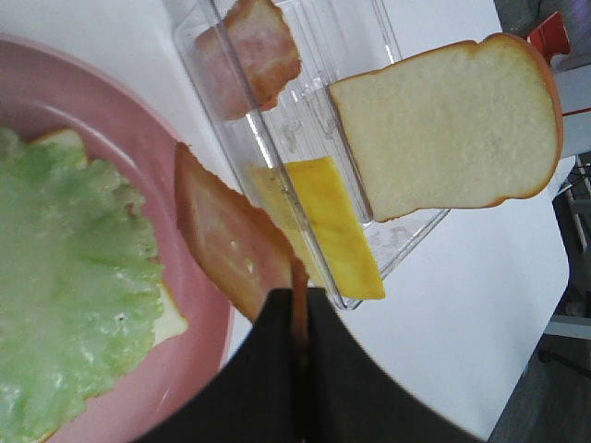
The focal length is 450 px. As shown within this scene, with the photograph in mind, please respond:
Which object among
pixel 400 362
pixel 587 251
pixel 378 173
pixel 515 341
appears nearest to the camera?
pixel 378 173

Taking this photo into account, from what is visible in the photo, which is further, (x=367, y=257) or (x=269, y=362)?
(x=367, y=257)

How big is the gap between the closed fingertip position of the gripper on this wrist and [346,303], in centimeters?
14.1

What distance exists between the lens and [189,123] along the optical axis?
25.9cm

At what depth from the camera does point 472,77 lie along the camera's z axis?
26.3 cm

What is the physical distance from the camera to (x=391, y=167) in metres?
0.319

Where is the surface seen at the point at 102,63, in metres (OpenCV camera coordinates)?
(-0.096, -0.069, 0.230)

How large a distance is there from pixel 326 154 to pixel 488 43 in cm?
12.2

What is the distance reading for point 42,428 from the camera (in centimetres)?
17.7

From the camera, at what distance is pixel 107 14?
23.3 centimetres

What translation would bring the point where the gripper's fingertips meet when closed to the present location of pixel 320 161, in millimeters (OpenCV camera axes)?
(13, -51, 98)

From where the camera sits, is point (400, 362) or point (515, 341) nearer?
point (400, 362)

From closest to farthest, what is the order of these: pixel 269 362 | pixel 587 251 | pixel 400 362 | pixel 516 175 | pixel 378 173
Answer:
pixel 269 362
pixel 516 175
pixel 378 173
pixel 400 362
pixel 587 251

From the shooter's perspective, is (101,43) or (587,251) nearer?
(101,43)

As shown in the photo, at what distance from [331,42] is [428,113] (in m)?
0.096

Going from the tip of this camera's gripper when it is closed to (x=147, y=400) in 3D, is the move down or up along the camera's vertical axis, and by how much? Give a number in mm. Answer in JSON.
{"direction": "down", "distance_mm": 63}

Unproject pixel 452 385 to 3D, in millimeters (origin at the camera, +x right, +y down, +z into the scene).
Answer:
(142, 164, 409)

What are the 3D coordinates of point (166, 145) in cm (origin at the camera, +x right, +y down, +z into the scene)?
(-6.1, -2.7, 21.9)

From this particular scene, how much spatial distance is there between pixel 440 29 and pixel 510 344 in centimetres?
33.1

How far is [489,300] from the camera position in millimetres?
464

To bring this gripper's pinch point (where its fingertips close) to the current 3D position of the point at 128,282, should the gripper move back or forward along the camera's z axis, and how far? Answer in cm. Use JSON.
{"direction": "forward", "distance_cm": 7.9}

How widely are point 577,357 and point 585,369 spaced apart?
0.375ft

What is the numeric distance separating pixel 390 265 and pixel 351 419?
0.229 meters

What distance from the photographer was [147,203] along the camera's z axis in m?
0.222

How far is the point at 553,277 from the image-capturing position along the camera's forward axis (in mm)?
571

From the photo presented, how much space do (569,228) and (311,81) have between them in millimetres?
2789

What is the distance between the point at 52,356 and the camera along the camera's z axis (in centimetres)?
17.9
